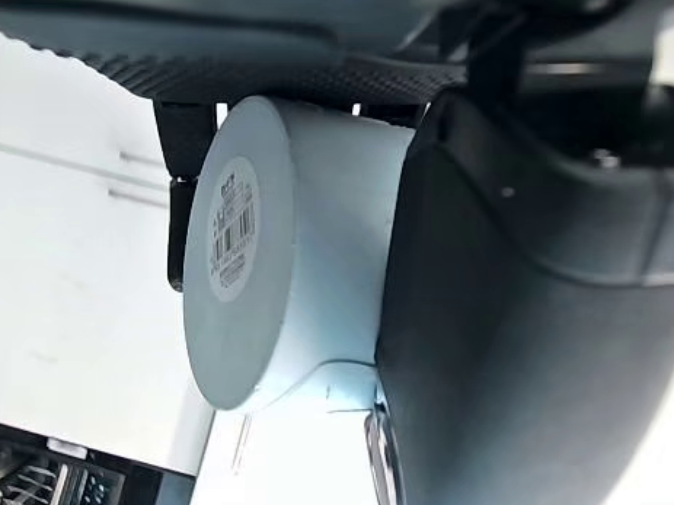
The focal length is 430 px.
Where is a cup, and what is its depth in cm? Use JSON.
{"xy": [296, 252], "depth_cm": 6.9}
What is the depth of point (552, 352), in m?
0.044
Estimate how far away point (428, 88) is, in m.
0.086
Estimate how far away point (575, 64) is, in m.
0.046
